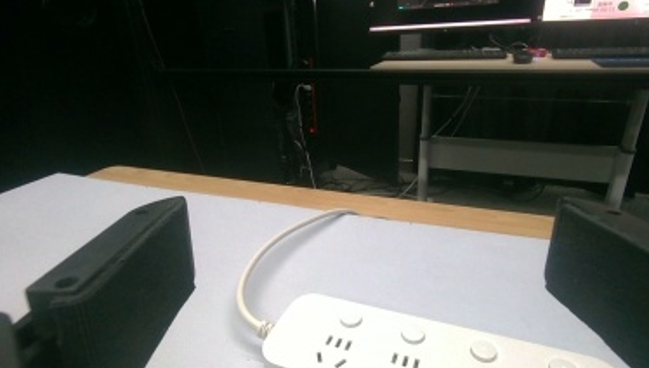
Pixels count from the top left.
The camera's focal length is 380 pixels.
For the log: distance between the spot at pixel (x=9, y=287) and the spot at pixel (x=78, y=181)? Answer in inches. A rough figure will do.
about 12 in
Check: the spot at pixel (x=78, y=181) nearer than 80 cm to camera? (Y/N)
Y
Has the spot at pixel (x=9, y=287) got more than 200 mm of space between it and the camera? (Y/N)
Y
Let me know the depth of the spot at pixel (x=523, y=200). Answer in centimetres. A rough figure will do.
about 194 cm
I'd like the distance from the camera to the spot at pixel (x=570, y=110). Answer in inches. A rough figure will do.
about 71 in
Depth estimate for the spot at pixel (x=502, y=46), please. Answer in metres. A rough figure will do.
about 1.46 m
